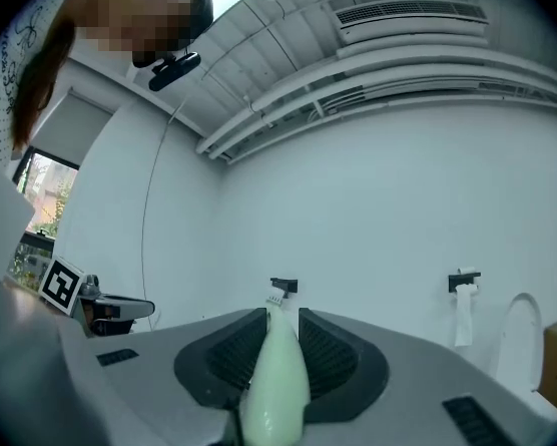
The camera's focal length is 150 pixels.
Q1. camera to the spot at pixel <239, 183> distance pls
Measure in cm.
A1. About 173.9 centimetres from the camera.

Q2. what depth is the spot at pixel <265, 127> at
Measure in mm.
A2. It's about 1764 millimetres away.

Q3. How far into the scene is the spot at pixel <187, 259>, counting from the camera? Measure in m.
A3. The spot at pixel <187, 259> sits about 1.467 metres away.

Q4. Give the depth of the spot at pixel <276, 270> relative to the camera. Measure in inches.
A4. It's 44.8 inches away.

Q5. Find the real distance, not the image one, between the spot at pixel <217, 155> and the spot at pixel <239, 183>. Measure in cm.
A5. That's roughly 48.0 centimetres.

